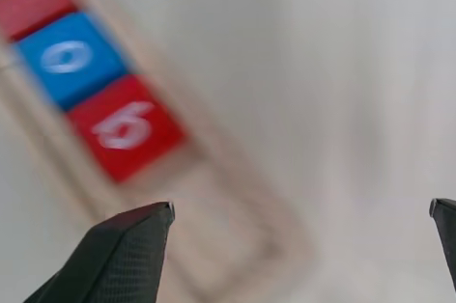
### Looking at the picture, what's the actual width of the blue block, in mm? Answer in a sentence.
The breadth of the blue block is about 29 millimetres.

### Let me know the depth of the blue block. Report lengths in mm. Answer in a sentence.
The z-distance from the camera to the blue block is 146 millimetres.

